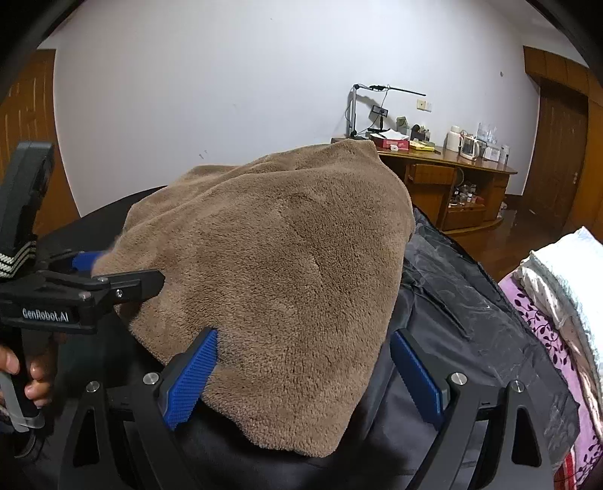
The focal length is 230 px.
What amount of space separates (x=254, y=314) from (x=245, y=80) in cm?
159.1

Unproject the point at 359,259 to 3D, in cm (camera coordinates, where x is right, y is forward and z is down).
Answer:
(2.9, 12.7, -0.3)

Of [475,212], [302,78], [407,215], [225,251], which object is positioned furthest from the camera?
[475,212]

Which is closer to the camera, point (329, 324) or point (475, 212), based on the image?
point (329, 324)

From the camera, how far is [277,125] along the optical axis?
136.2 centimetres

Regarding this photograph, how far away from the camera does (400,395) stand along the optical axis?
13.5 cm

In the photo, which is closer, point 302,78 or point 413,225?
point 413,225

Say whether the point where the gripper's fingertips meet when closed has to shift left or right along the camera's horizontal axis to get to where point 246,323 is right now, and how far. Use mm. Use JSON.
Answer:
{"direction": "left", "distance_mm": 29}

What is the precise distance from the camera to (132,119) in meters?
1.016

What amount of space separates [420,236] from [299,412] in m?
0.273

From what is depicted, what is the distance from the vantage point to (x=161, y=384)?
6.3 cm

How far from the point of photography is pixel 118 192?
1.294 metres

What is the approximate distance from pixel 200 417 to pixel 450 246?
0.327m

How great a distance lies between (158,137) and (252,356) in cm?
170.6

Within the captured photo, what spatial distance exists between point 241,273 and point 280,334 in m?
0.041

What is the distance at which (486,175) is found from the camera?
1.475m

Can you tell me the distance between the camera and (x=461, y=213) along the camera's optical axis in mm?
1514

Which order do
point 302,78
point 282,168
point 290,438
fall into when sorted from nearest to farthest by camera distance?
point 290,438, point 282,168, point 302,78

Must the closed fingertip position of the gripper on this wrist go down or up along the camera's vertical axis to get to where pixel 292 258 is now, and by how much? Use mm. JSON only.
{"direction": "up", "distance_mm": 40}

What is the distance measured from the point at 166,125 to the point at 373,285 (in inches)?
66.24

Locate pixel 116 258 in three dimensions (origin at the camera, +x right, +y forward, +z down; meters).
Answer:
(-0.157, 0.147, -0.005)

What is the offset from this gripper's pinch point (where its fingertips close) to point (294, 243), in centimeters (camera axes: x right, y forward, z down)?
(-0.8, 0.1, -4.9)

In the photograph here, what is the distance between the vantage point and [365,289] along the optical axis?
0.119 meters

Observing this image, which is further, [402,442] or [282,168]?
[282,168]

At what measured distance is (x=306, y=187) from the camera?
0.162 m

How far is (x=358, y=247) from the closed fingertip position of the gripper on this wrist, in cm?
5.5

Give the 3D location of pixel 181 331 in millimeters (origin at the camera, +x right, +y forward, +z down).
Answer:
(-65, 107, 35)
